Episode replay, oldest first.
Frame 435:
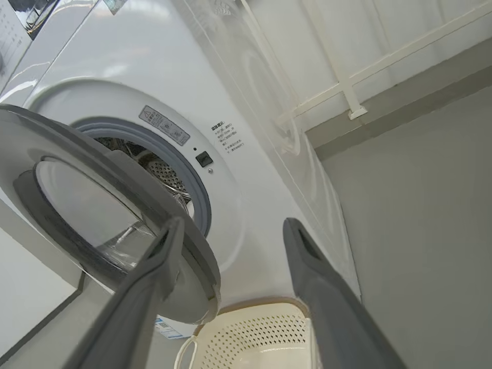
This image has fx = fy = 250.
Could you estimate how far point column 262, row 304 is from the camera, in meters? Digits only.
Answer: 0.552
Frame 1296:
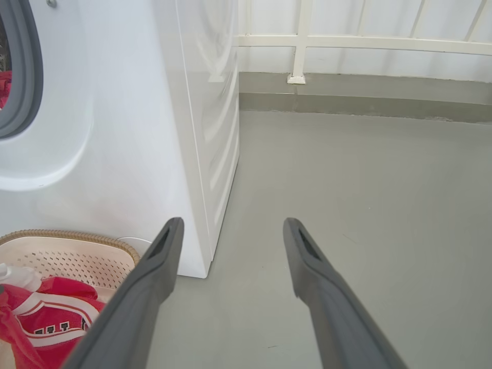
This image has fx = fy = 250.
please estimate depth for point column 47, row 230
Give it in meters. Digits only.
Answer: 0.404
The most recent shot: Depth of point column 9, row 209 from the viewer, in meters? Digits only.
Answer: 0.400
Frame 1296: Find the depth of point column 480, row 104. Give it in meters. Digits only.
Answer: 0.978
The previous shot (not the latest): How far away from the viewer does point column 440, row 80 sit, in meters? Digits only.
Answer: 1.066
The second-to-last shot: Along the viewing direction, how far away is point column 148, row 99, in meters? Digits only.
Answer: 0.382
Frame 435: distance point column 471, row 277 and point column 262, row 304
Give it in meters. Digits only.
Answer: 0.425
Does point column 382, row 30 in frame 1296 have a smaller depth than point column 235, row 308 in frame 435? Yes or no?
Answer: No
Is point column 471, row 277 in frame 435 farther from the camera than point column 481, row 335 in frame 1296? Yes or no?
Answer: Yes
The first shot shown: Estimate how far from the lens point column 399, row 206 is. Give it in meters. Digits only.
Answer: 0.767
